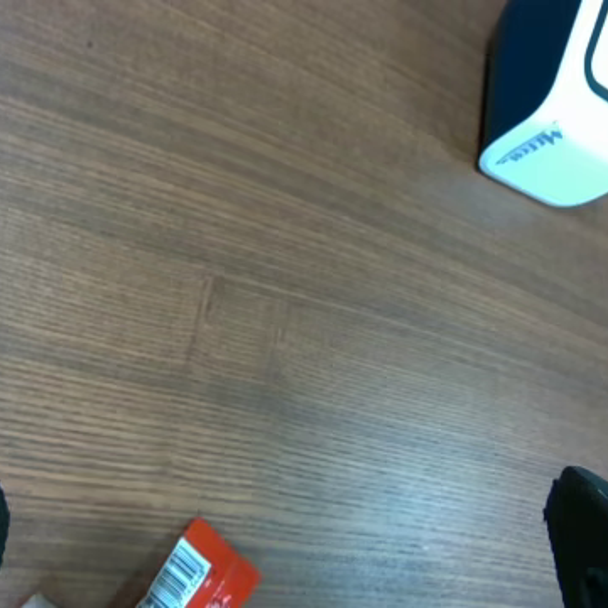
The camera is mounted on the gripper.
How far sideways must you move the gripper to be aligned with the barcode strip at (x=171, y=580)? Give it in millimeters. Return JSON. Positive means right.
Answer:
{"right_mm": -38}
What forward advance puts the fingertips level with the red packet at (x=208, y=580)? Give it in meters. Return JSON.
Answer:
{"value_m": 0.06}
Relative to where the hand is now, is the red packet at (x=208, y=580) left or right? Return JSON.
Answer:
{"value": "left"}
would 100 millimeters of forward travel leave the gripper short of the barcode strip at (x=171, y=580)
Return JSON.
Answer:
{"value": false}
